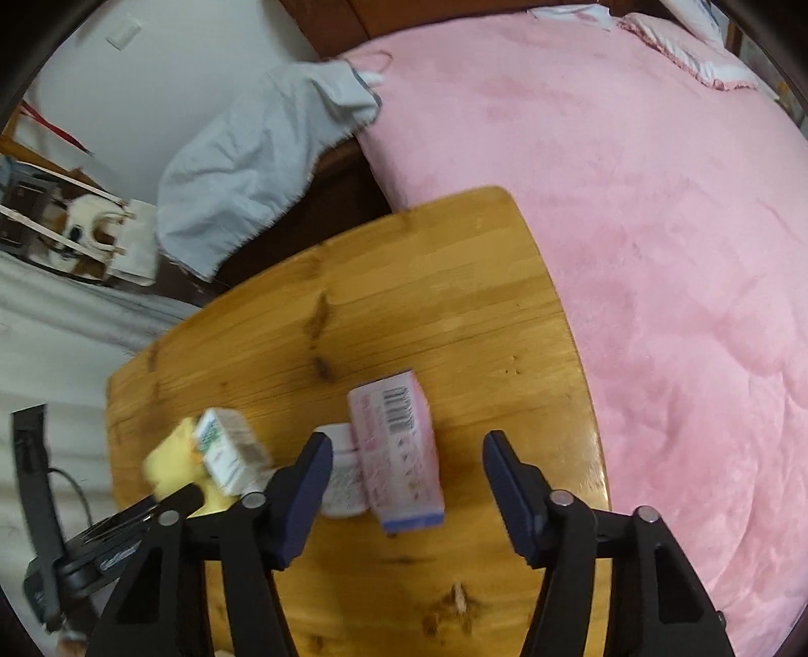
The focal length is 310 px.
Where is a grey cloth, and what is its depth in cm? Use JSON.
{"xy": [245, 170], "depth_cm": 48.1}
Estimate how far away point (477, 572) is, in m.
0.158
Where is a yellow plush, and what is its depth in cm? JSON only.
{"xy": [172, 466], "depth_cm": 18.8}
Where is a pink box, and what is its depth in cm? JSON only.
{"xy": [391, 420], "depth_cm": 16.8}
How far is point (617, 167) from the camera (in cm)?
28.7
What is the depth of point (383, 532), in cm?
18.0
